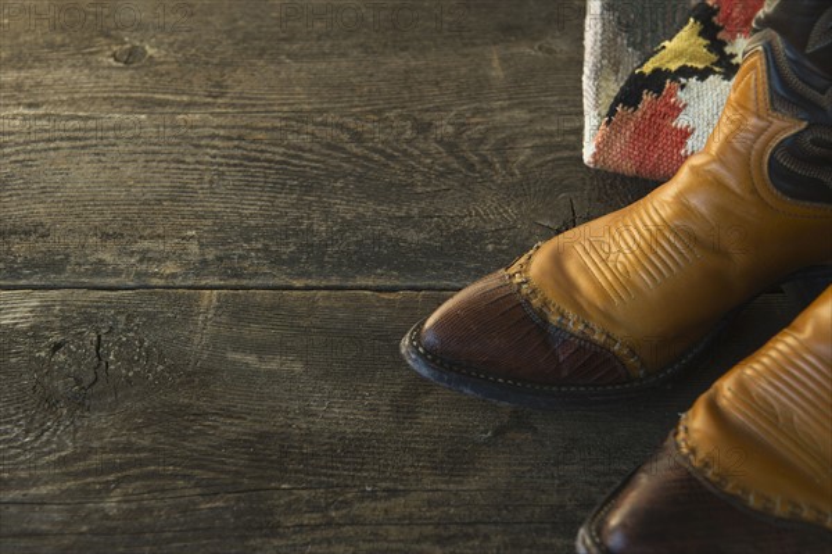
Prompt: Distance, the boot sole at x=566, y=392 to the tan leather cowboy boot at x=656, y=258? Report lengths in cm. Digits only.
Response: 7.9

